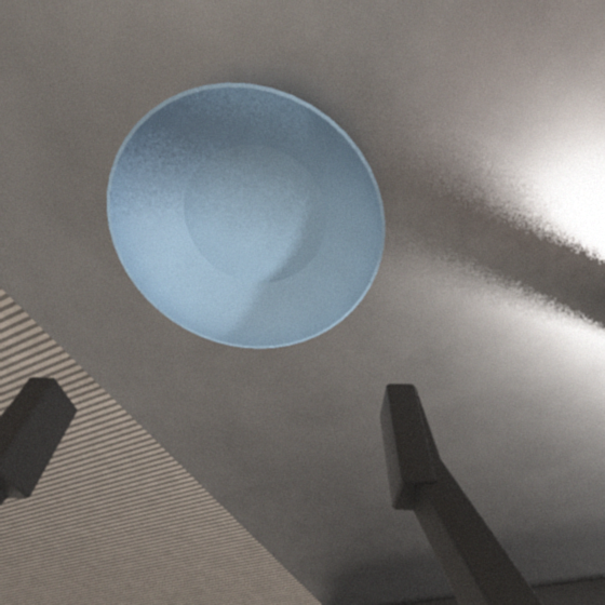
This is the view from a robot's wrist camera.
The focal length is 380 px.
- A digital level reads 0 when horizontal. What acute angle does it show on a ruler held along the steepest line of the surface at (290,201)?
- approximately 0 degrees
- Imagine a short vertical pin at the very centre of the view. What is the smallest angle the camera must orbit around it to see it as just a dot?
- approximately 32 degrees
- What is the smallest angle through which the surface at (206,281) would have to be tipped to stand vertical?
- approximately 57 degrees
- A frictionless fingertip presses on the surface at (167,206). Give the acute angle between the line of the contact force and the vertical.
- approximately 32 degrees
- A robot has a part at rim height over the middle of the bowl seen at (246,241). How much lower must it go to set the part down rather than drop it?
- approximately 3.1 centimetres
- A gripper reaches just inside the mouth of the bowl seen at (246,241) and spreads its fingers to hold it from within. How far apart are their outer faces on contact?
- approximately 14.1 centimetres
